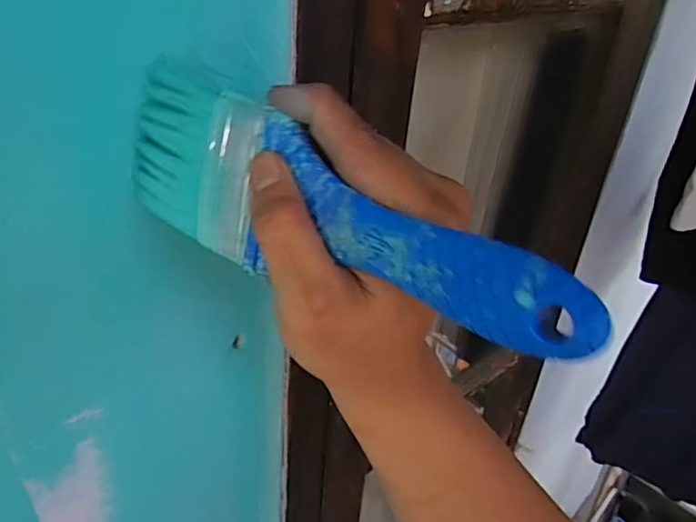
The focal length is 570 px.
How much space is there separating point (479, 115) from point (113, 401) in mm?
454

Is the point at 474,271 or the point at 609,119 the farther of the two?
the point at 609,119

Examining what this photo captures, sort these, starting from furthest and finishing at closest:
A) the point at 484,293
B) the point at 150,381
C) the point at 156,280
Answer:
the point at 150,381 > the point at 156,280 > the point at 484,293

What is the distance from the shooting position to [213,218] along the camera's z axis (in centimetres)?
23.5

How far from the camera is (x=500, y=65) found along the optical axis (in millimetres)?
585

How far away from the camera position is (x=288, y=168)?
0.673 ft

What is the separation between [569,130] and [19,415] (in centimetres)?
53.5

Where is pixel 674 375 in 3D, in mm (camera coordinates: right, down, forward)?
(592, 207, 1024)

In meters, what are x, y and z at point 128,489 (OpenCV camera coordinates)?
(-0.139, 0.145, 0.359)

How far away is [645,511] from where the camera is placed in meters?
1.587

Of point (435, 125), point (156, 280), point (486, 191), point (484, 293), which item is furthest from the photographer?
point (486, 191)

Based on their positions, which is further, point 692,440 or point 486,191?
point 692,440

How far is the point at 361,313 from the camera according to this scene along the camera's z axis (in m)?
0.196

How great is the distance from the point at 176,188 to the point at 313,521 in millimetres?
417

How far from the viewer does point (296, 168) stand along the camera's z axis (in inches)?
8.03

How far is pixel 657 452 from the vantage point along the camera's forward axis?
1.136 metres

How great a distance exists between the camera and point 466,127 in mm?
591

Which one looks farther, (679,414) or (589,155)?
(679,414)

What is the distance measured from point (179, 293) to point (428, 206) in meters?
0.170

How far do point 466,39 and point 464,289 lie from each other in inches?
16.52

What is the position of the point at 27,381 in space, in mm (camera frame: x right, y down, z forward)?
(-158, 60, 279)

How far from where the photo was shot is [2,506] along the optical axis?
297 millimetres

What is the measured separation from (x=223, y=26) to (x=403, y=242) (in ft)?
0.505
